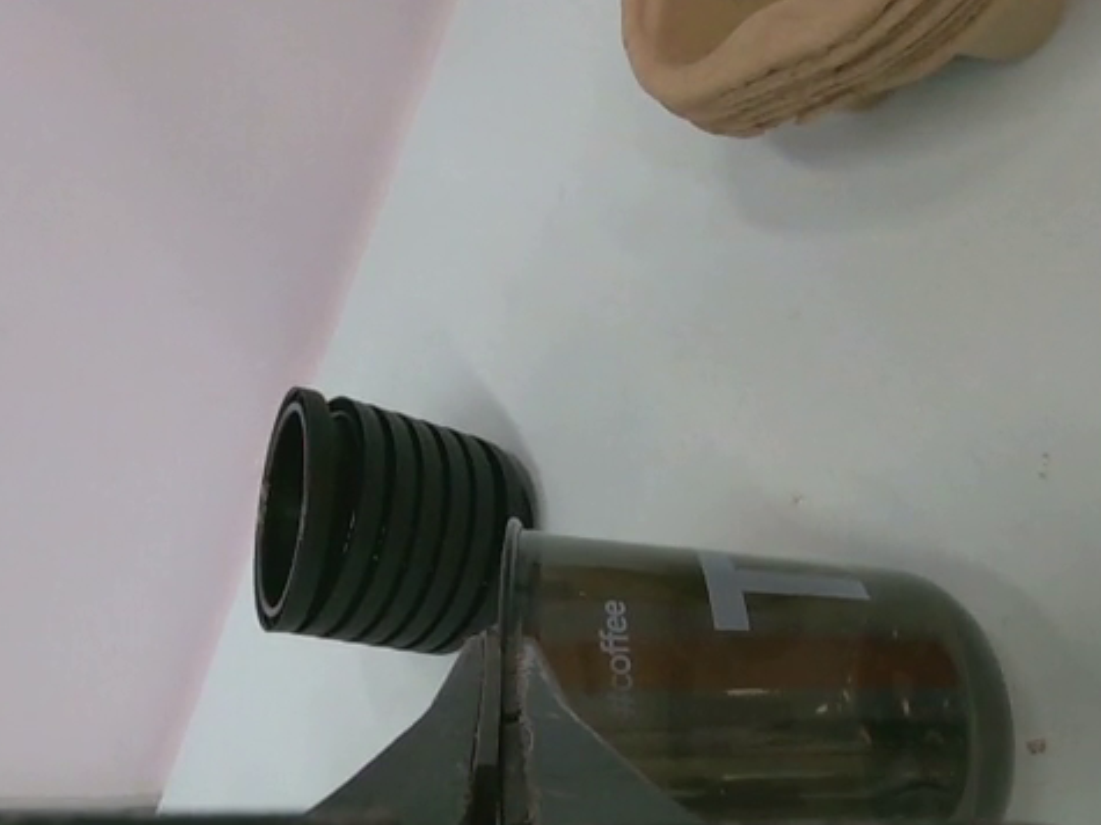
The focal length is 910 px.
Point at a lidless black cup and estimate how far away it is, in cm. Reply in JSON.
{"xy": [390, 506], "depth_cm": 31.0}
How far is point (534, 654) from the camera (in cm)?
13.2
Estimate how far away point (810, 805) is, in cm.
16.4
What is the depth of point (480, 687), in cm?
11.6
